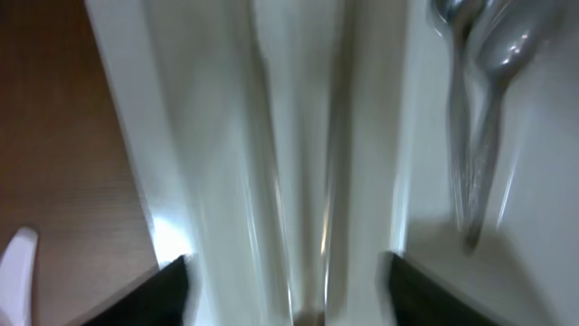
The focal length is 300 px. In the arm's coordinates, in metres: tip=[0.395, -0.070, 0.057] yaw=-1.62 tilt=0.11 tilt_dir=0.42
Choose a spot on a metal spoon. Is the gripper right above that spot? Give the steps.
Metal spoon: at (526, 23)
Where the gripper would land: (294, 185)
Gap right in the picture ≈ 0.093 m
Gap up in the picture ≈ 0.077 m
Picture right, in the arm's axes = (cos(yaw), sin(yaw)) = (cos(-1.62), sin(-1.62)) = (-0.049, -0.999)
Picture up, in the arm's axes = (-sin(yaw), cos(yaw)) = (0.999, -0.049)
Move = gap right × picture right + gap up × picture up = 0.093 × (-0.049, -0.999) + 0.077 × (0.999, -0.049) = (0.072, -0.097) m
New position = tip + move = (0.395, -0.070) + (0.072, -0.097) = (0.467, -0.167) m
Distance to move = √(0.072² + (-0.097)²) = 0.121 m
Lined up (within 0.02 m)? 0.121 ≥ 0.02, so no
